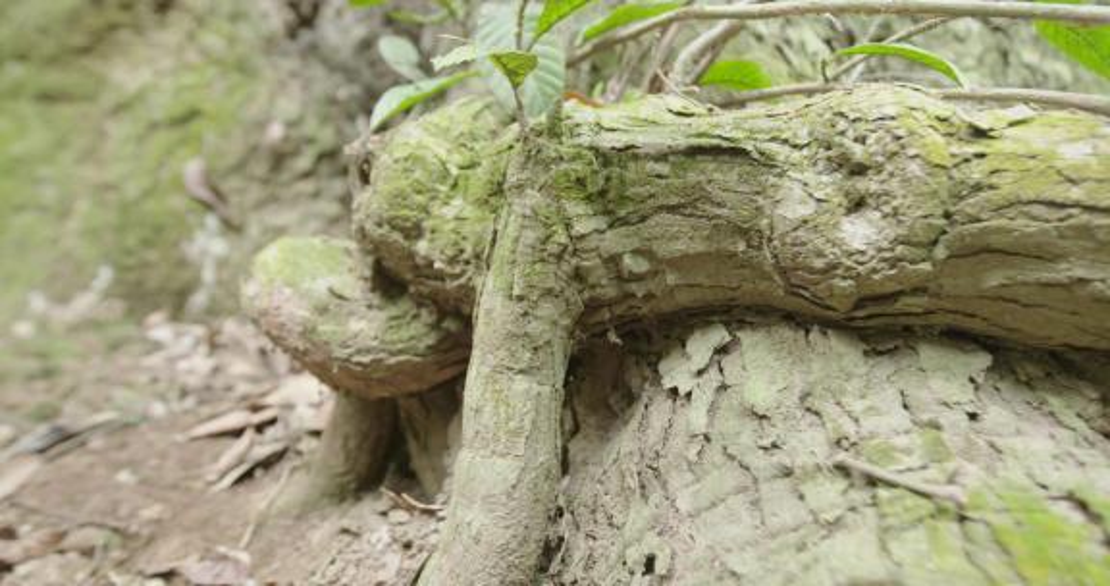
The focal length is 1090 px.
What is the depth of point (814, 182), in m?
0.737
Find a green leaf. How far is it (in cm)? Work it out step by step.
Location: (908, 54)
Opposite edges: (839, 51), (962, 74)
Span in the image = √((962 − 839)² + (74 − 51)²) = 125 px
Physical span ≈ 9.1 cm
Depth = focal length × physical span / span in the image = 1090 × 9.1 / 125 = 79.4 cm
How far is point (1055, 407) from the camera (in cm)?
71.9
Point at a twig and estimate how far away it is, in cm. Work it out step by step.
Location: (902, 482)
Opposite edges: (833, 459), (966, 502)
Span in the image = √((966 − 833)² + (502 − 459)²) = 140 px
Physical span ≈ 8.4 cm
Depth = focal length × physical span / span in the image = 1090 × 8.4 / 140 = 65.4 cm
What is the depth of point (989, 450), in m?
0.687
